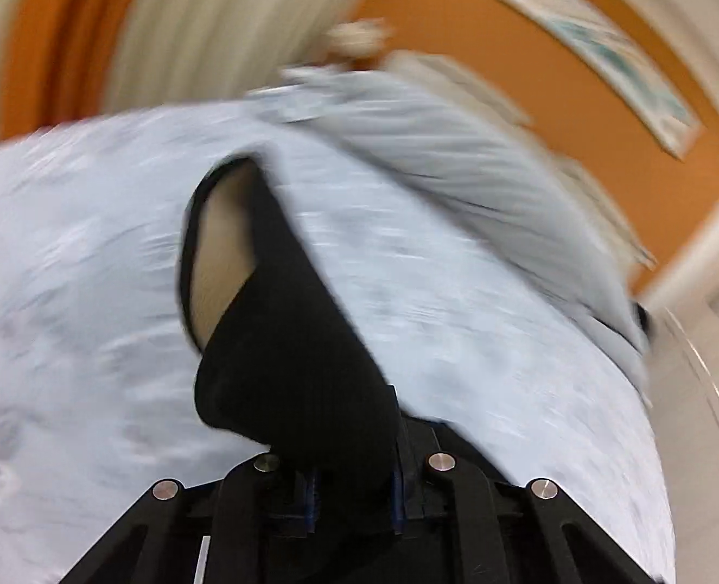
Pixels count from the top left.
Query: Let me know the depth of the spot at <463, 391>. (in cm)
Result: Roughly 40.1cm.
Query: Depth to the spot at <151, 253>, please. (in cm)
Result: I'd say 29.0cm.
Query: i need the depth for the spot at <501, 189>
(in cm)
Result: Maybe 78.1cm.
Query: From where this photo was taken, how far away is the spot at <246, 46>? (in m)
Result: Approximately 1.256m.
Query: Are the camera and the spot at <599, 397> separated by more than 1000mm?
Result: no
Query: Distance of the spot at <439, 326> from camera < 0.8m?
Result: yes
